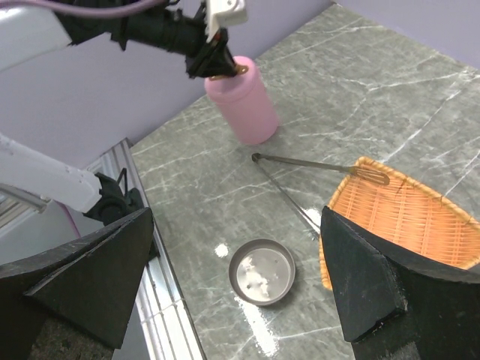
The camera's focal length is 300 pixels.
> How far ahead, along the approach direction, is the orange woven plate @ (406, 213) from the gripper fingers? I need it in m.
0.175 m
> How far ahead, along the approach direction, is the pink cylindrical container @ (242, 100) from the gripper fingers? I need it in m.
0.384 m
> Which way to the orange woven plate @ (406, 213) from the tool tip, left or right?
Right
